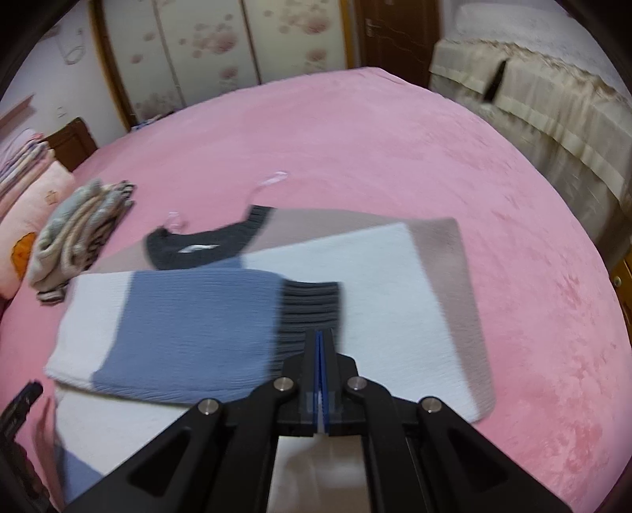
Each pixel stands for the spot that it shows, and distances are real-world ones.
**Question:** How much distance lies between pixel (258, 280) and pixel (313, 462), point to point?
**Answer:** ~13.9 cm

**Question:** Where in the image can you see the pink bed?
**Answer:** (355, 138)

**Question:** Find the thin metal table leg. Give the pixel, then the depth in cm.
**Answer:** I can't answer that: there isn't a thin metal table leg in the photo.

